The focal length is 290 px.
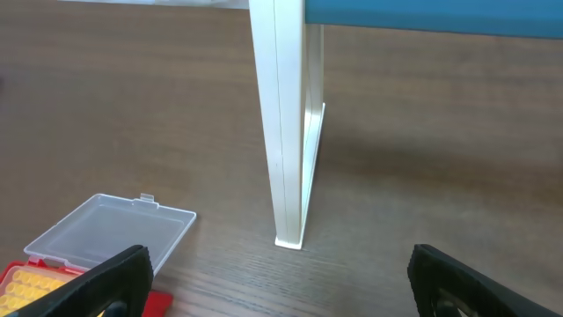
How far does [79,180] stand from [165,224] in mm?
137

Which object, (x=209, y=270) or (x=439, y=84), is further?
(x=439, y=84)

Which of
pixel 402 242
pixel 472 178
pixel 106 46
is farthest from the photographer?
pixel 106 46

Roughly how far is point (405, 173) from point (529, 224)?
117mm

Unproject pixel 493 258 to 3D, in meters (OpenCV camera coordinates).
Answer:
(0.196, 0.089, 0.261)

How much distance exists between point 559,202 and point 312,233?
240 mm

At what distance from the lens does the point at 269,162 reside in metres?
0.18

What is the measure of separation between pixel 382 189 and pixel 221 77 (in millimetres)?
255

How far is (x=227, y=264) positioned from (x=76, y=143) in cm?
26.0

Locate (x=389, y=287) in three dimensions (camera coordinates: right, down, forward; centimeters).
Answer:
(9.9, 11.5, 25.9)

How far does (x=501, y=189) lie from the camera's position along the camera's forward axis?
0.945 ft

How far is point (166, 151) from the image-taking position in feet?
1.15

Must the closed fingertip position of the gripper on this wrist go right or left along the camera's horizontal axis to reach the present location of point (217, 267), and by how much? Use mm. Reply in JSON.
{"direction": "left", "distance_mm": 61}

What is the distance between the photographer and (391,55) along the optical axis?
15.00 inches

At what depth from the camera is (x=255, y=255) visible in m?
0.28

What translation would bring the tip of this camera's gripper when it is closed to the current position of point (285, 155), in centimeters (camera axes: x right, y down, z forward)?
(0.3, -3.4, 7.4)

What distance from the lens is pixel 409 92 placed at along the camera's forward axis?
0.35 meters

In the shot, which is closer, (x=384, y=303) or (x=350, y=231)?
(x=384, y=303)

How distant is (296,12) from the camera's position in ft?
0.35

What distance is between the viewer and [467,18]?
0.333 feet

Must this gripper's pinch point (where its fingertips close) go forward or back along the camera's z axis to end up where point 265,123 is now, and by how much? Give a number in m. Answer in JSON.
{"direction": "forward", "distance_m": 0.057}

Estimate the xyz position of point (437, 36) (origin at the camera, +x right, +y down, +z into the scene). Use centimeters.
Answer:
(21.4, -16.8, 38.7)

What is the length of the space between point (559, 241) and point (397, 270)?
14.9 centimetres

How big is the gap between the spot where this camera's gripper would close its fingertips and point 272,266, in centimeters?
19.3

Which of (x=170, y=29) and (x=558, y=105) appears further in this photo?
(x=170, y=29)

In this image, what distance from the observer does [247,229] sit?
297 millimetres

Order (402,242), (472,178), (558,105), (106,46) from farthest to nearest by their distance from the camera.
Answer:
(106,46), (558,105), (472,178), (402,242)
